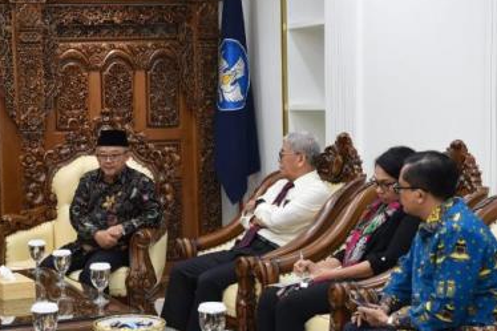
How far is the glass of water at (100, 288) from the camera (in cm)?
397.7
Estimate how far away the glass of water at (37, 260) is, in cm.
455.1
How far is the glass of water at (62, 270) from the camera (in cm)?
438.7
